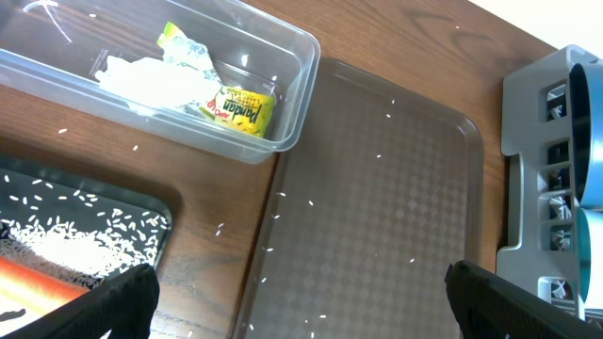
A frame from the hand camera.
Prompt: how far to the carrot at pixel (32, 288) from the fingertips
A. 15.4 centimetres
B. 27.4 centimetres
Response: B

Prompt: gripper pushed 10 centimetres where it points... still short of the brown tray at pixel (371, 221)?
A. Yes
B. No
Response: A

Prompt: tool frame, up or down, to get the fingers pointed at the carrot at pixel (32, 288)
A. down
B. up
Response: A

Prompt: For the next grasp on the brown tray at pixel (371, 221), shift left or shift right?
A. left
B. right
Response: B

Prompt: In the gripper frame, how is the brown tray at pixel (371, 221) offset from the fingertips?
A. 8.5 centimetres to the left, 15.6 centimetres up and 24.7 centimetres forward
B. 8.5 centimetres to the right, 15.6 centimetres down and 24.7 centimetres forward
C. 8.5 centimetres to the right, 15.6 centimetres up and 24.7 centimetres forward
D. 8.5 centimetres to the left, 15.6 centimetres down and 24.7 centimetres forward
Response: B

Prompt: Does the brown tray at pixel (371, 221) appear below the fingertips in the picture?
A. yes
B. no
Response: B

